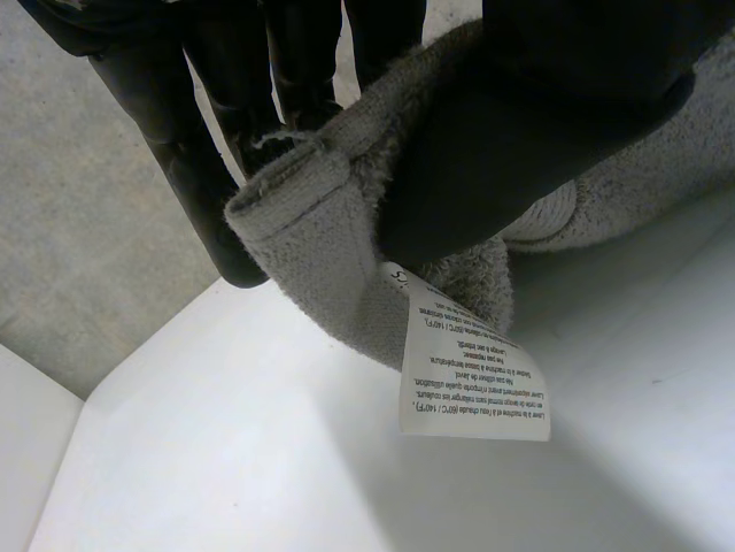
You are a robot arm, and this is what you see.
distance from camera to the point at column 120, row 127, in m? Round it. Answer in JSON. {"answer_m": 0.56}
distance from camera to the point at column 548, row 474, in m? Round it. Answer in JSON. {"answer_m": 0.16}
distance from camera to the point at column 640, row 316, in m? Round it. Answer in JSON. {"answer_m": 0.19}
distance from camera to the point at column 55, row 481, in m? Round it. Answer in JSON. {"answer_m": 0.46}
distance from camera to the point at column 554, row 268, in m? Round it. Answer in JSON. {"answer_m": 0.25}
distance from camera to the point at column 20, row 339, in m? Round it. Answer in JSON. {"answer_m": 0.59}
